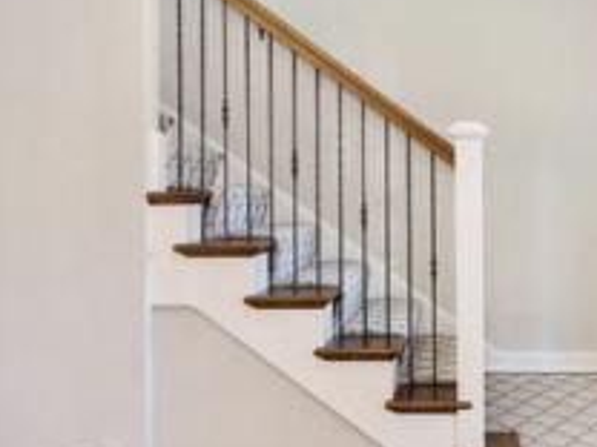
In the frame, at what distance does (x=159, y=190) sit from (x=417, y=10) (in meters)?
1.94

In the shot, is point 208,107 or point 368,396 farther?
point 208,107

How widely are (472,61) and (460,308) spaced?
1907 mm

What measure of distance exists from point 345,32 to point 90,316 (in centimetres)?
212

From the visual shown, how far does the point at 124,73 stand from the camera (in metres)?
3.36

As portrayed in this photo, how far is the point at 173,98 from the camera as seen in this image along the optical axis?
488 cm

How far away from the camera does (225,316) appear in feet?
10.9

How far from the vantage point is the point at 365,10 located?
187 inches

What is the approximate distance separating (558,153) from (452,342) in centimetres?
110

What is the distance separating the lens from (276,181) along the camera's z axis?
481cm

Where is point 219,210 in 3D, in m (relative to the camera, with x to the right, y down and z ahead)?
(-0.29, -0.04, 3.72)

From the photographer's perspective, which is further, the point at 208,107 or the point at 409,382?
the point at 208,107

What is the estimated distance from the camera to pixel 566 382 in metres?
4.30

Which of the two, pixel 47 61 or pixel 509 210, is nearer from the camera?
pixel 47 61

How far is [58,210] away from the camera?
11.1 feet

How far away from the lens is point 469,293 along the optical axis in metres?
3.14

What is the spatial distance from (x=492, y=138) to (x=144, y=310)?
2115 millimetres

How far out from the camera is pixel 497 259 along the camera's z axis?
183 inches

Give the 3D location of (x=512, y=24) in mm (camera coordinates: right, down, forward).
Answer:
(1061, -982, 4632)

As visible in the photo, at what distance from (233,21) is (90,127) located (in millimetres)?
1623

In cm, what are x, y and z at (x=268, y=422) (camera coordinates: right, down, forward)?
(-10, 71, 332)
